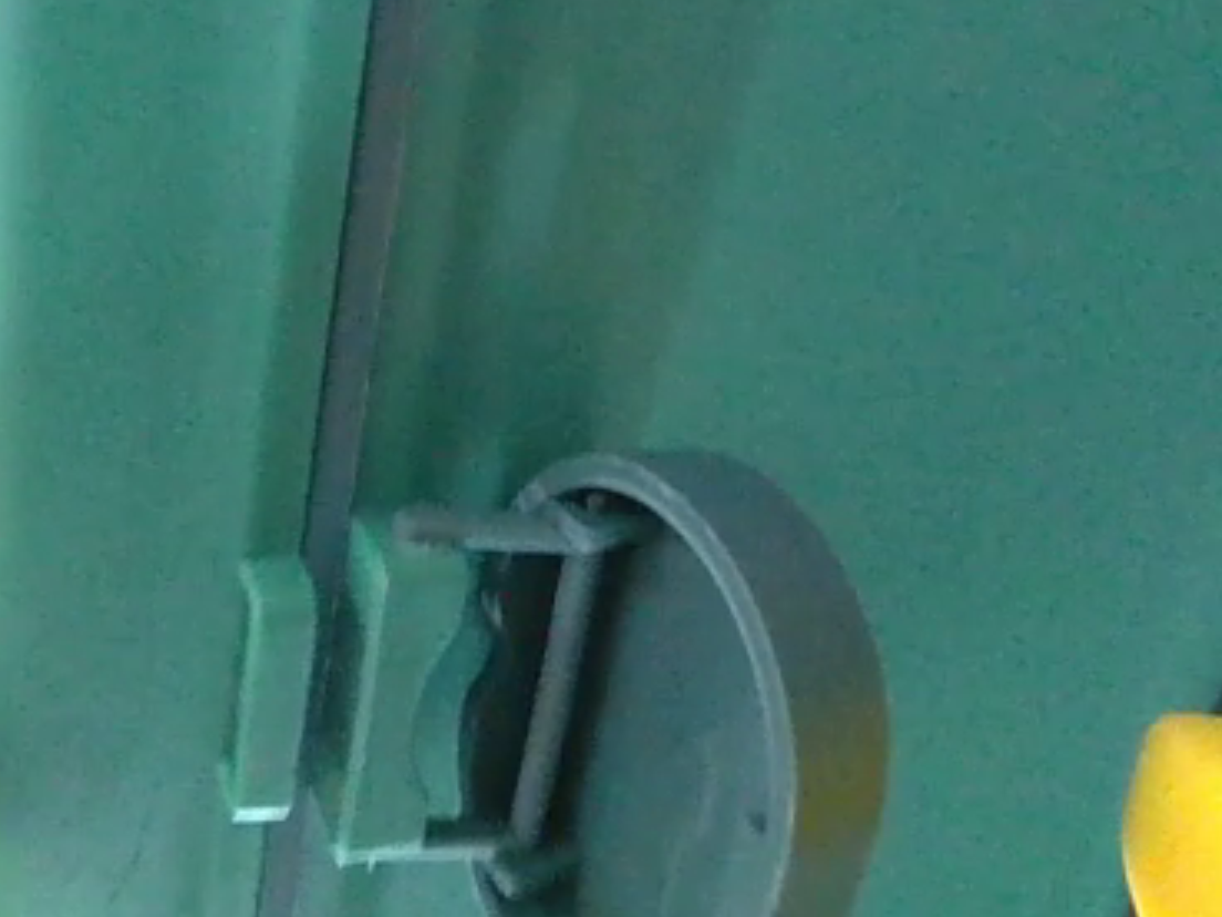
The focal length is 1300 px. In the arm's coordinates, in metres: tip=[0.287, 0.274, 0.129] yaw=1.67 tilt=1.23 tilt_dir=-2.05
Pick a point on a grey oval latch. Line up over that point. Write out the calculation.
Grey oval latch: pixel (609, 689)
Spot straight below the gripper: (676, 762)
Offset right in the picture ≈ -0.009 m
Offset up in the picture ≈ 0.004 m
Picture right, in the arm's axes = (cos(yaw), sin(yaw)) = (cos(1.67), sin(1.67)) = (-0.099, 0.995)
Picture up, in the arm's axes = (-sin(yaw), cos(yaw)) = (-0.995, -0.099)
Move = offset right × picture right + offset up × picture up = -0.009 × (-0.099, 0.995) + 0.004 × (-0.995, -0.099) = (-0.003, -0.009) m
Goal = tip + move = (0.287, 0.274) + (-0.003, -0.009) = (0.284, 0.265) m
Distance to move = √((-0.003)² + (-0.009)²) = 0.009 m
Lined up before the move (within 0.02 m)? 0.009 < 0.02, so yes
